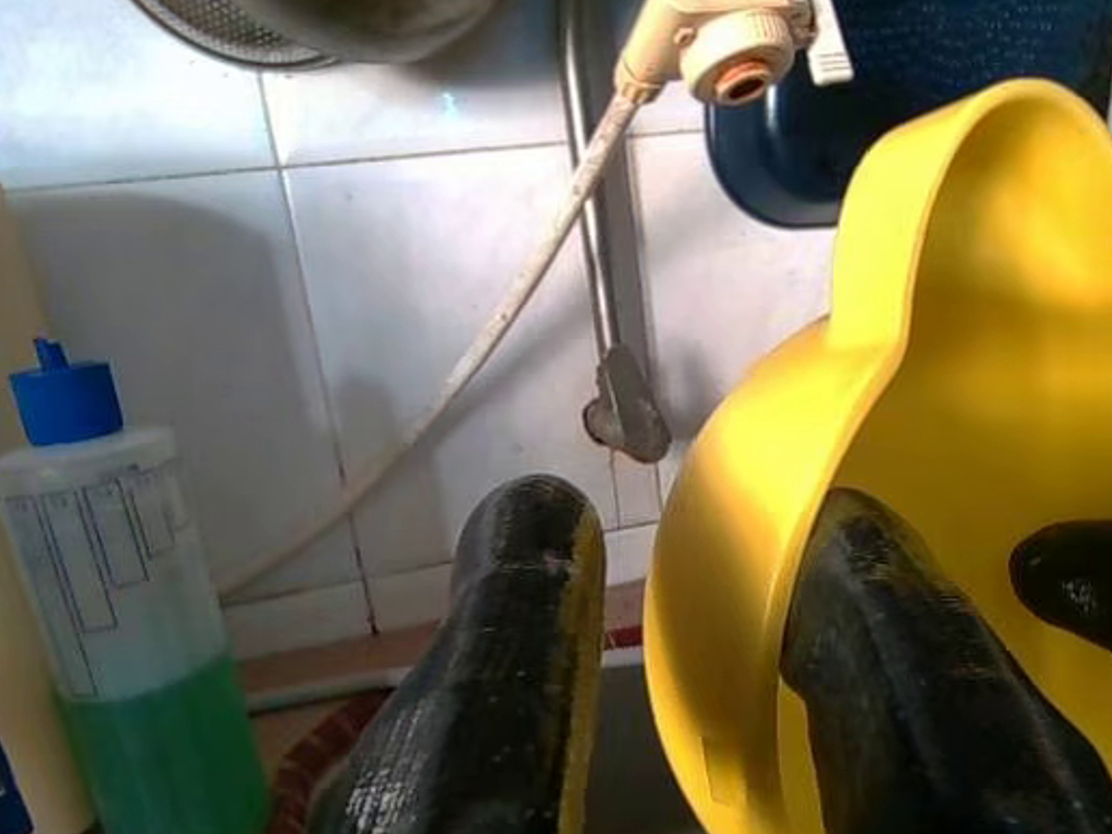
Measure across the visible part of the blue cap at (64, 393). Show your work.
True size ≈ 3.7 cm
Edge pixels: (51, 341), (76, 441)
Size in the image = √((76 − 51)² + (441 − 341)²) = 103 px
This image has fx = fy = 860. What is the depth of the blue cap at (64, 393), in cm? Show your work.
Distance = focal length × true size ÷ size in the image = 860 × 3.7 ÷ 103 = 30.9 cm
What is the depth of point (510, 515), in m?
0.094
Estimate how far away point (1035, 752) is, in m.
0.061
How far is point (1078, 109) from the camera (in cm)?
11.8
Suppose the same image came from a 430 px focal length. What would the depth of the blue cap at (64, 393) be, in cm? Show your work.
Distance = focal length × true size ÷ size in the image = 430 × 3.7 ÷ 103 = 15.4 cm
